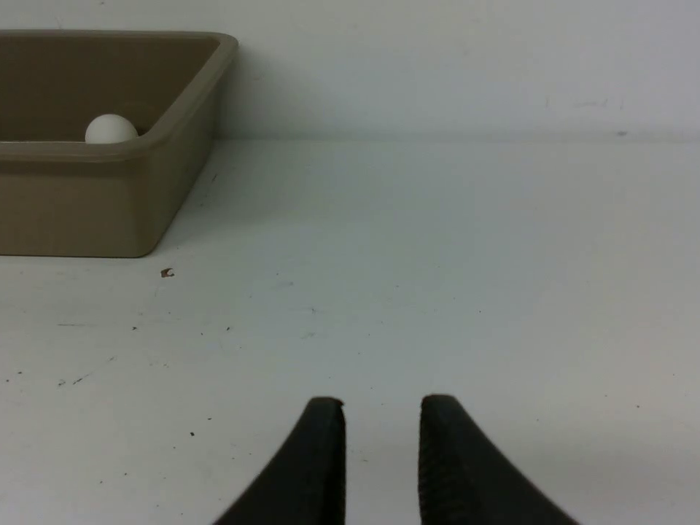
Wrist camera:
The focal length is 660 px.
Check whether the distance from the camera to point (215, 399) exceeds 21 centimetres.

Yes.

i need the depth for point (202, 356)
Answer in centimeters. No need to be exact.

37

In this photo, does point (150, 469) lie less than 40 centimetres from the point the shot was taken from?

Yes.

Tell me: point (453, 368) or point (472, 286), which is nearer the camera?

point (453, 368)

